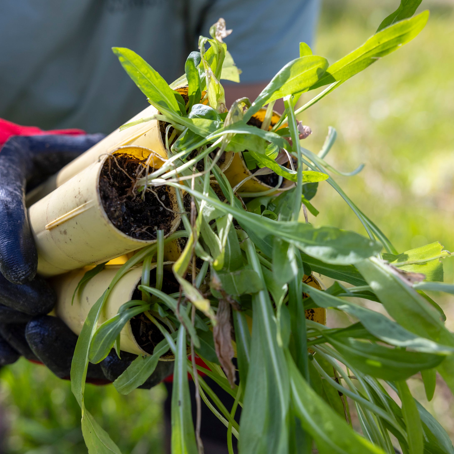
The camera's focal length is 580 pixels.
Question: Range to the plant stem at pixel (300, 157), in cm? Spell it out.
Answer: thirty-four centimetres

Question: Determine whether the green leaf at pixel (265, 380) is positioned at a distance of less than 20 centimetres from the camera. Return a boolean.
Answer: false

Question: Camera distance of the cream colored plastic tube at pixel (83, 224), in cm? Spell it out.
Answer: thirty-four centimetres

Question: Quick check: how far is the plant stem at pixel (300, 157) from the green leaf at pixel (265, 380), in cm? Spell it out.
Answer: thirteen centimetres

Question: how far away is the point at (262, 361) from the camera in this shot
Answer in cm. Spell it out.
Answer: thirty-one centimetres

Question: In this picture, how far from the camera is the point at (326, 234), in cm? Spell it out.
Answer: thirty centimetres

